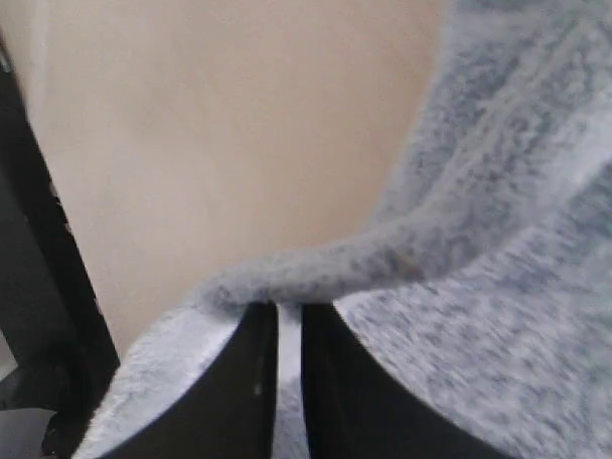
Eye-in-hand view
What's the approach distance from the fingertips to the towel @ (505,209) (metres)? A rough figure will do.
0.01
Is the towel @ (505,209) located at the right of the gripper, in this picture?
yes
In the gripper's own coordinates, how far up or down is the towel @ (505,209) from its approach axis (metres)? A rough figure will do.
up by 0.03
